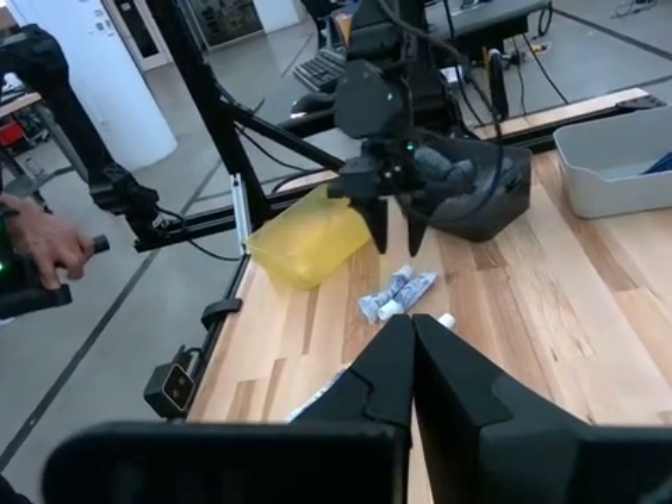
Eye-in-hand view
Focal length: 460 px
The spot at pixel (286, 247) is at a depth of 0.74 m.
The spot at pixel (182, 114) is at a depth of 5.33 m.
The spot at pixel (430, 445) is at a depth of 0.08 m.
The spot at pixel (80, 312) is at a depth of 2.78 m.
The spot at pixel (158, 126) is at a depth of 4.35 m.
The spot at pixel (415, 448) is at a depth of 0.41 m.
